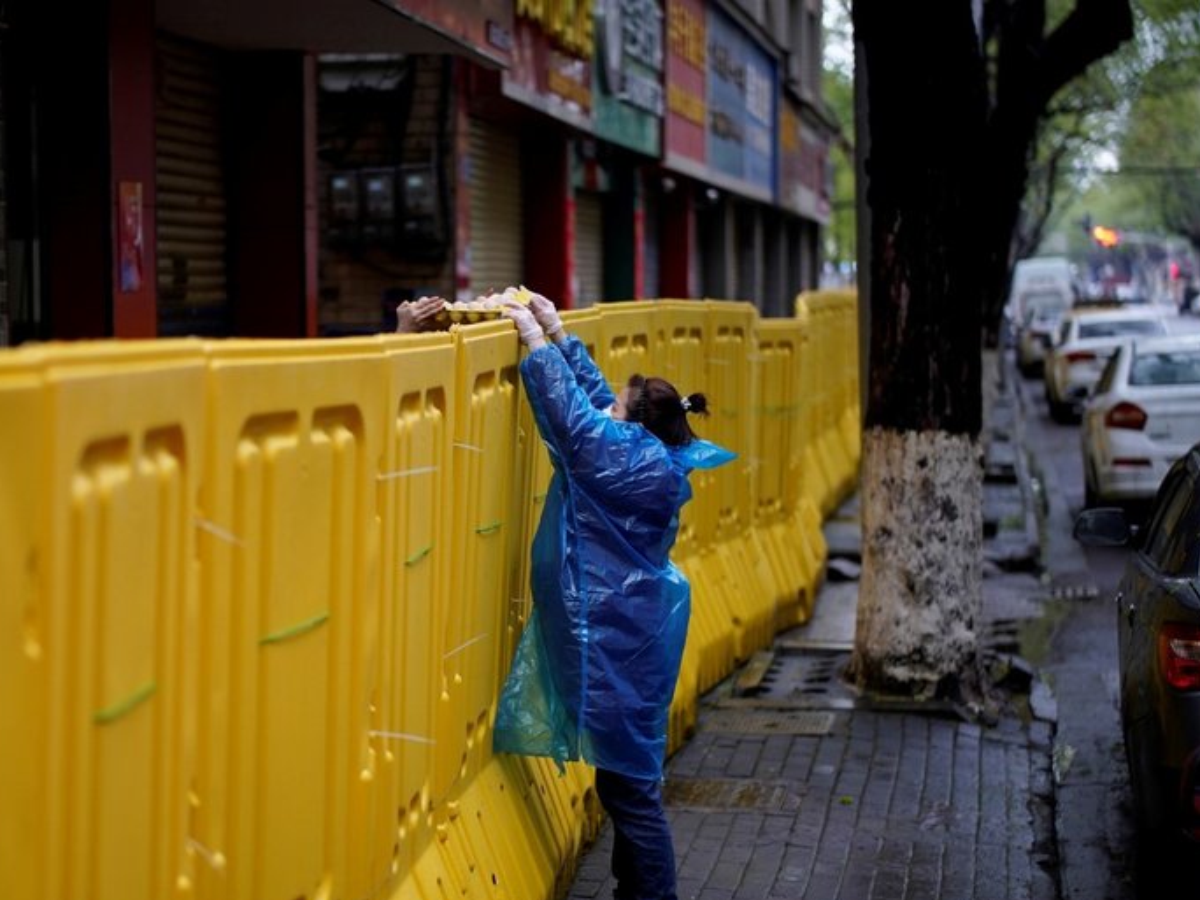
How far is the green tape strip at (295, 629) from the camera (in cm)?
429.7
